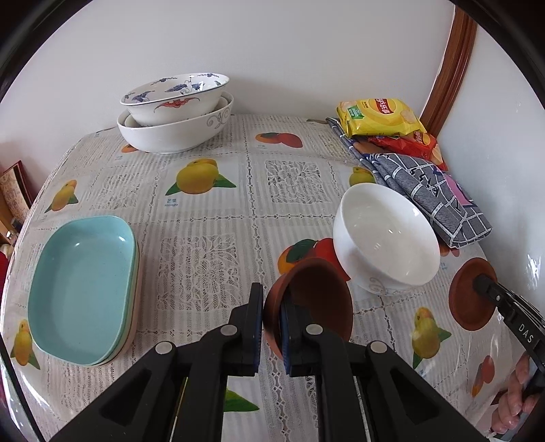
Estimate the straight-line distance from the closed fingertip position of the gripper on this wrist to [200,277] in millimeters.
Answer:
83

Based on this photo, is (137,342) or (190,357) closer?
(190,357)

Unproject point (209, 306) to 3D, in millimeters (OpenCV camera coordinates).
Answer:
(-52, 61, 172)

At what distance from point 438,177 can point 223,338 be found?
0.443 m

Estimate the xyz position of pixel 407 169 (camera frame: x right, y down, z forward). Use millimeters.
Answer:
(237, -115, 289)

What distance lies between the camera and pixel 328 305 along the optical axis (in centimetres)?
13.8

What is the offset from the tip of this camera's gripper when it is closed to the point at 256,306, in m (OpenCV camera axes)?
(-0.006, -0.003, -0.037)

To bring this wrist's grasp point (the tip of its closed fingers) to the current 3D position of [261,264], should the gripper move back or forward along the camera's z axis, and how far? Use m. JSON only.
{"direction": "forward", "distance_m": 0.072}

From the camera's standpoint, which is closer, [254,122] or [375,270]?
[375,270]

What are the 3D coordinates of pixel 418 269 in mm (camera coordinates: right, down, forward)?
(154, 33, 175)

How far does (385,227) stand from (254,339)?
0.681ft

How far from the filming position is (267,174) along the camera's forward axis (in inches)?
10.86

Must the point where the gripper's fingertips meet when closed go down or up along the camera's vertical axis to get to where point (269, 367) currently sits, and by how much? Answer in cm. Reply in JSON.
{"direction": "down", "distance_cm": 7.3}

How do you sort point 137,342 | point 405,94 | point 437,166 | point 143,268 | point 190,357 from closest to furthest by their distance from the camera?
1. point 190,357
2. point 137,342
3. point 143,268
4. point 437,166
5. point 405,94

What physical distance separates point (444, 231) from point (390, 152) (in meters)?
0.259

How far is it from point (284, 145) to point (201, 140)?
0.462 feet

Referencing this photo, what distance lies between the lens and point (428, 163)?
0.309 m

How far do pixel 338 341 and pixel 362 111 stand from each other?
427mm

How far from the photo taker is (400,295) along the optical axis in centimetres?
19.9

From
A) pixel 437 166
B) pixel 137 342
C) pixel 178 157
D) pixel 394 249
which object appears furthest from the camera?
pixel 437 166

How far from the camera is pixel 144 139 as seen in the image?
0.736 ft

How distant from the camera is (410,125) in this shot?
30.6 centimetres

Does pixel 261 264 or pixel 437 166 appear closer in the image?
pixel 261 264

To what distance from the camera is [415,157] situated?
1.020ft

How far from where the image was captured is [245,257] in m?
0.204

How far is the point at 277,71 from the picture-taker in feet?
1.126

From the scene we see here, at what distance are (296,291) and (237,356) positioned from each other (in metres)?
0.073
